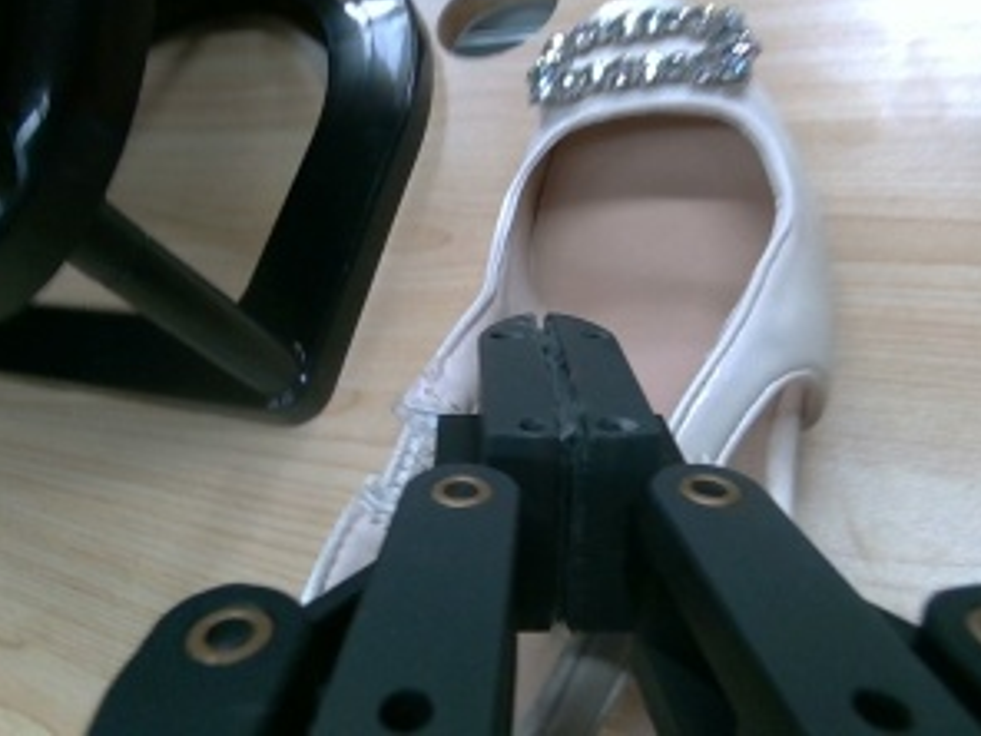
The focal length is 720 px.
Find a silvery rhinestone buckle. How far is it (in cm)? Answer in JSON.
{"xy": [568, 77], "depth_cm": 16.7}
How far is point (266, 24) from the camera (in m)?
0.33
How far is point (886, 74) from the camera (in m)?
0.21
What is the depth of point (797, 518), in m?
0.16
